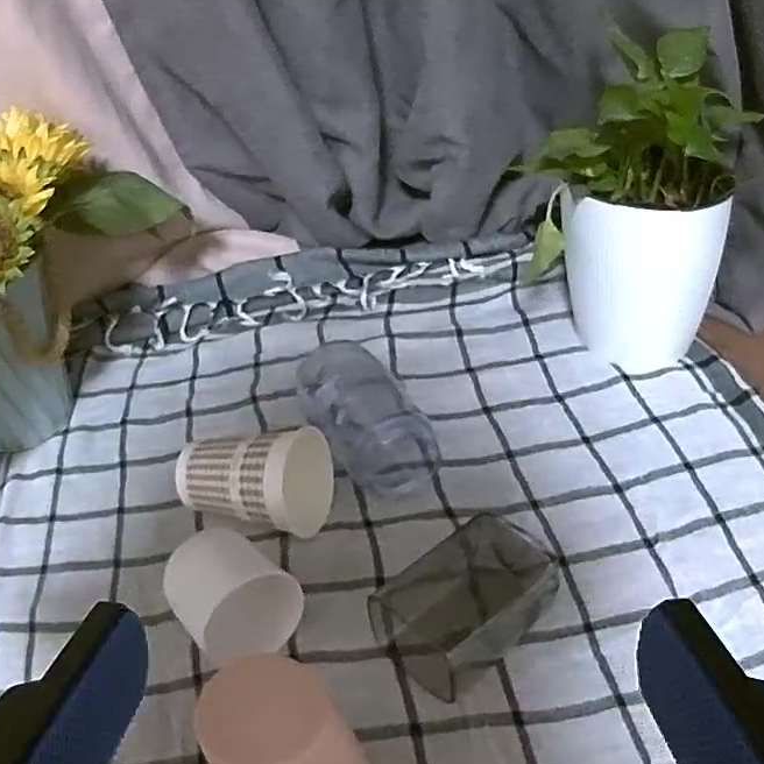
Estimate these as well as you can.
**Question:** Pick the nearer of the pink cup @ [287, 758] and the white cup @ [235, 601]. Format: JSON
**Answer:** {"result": "pink cup"}

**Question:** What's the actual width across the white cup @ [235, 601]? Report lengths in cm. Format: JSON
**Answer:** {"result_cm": 8.6}

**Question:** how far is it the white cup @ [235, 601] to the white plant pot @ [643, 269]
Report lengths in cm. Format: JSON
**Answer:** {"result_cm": 37.3}

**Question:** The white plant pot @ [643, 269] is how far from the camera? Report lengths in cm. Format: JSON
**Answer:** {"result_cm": 51.2}

